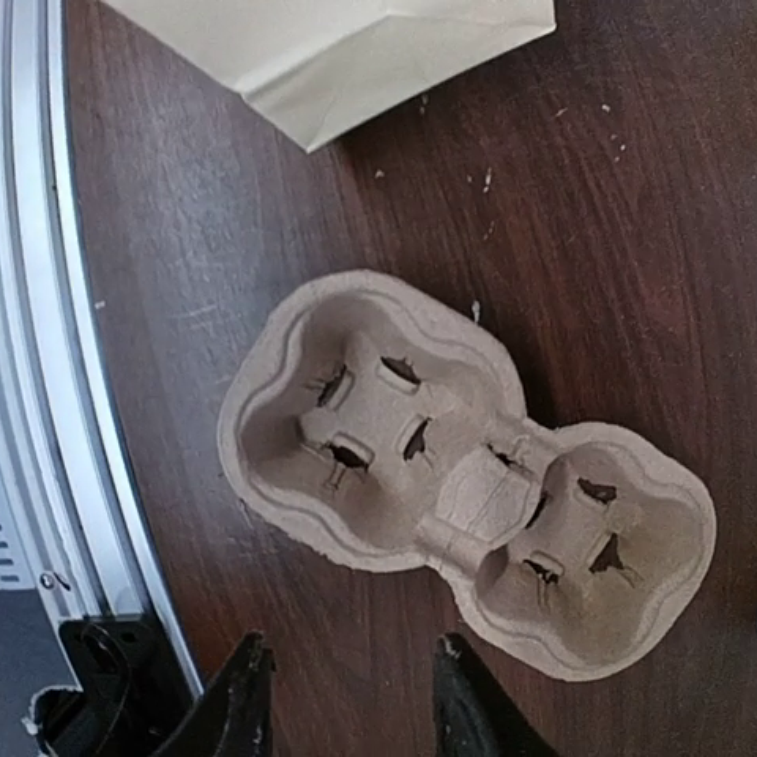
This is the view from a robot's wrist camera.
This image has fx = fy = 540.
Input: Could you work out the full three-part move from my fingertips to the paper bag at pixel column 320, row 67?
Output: About 9 millimetres left, 116 millimetres up and 114 millimetres forward.
